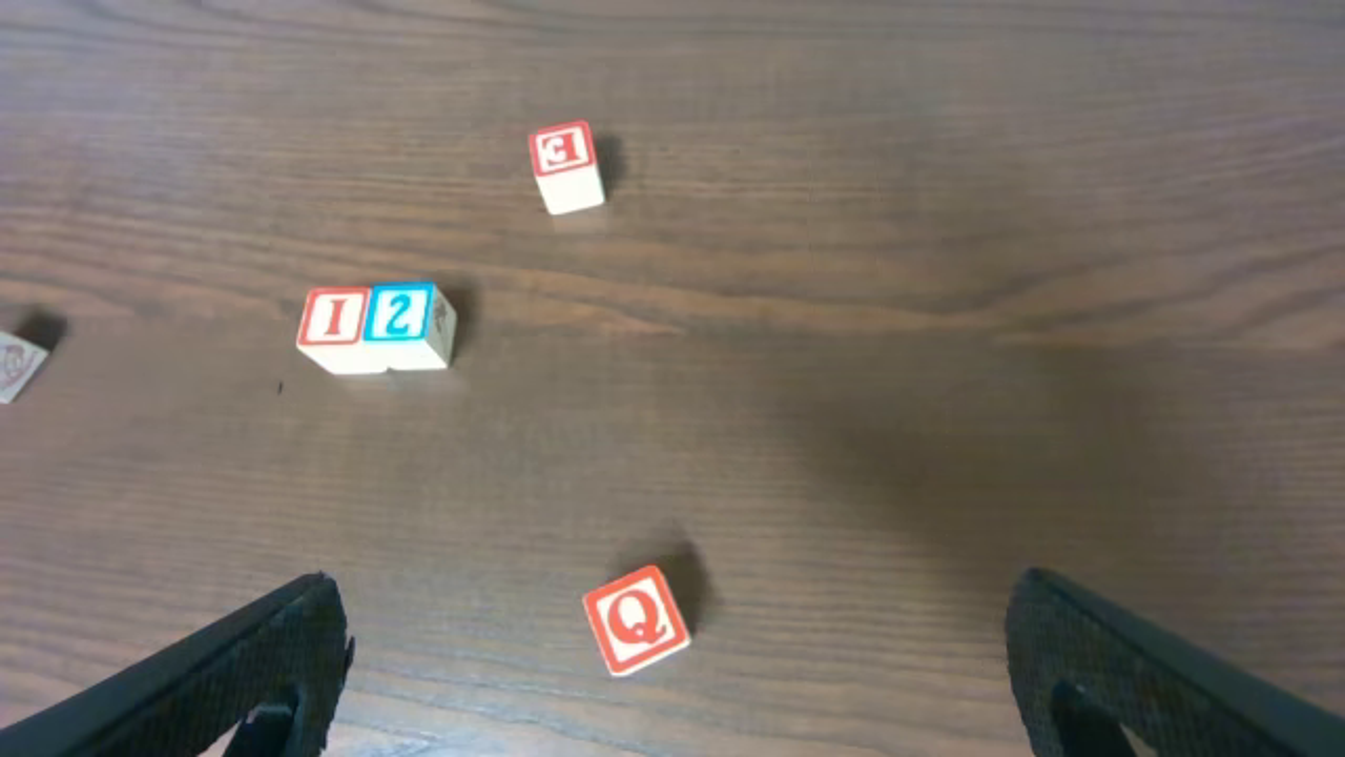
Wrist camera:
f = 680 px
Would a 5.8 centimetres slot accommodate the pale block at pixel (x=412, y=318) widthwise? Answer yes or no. yes
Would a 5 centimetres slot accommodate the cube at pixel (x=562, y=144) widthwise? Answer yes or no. yes
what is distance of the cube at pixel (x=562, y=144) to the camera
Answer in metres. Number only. 0.333
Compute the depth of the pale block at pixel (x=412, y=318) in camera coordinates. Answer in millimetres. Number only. 301
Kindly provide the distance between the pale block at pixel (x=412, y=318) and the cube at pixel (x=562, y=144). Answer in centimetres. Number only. 11.2
